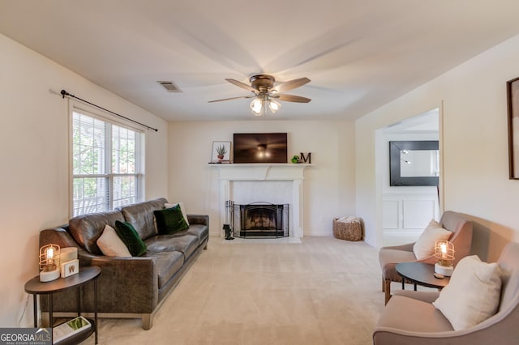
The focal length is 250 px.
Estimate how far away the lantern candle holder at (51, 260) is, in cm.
203.9
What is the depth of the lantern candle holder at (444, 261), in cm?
223.2
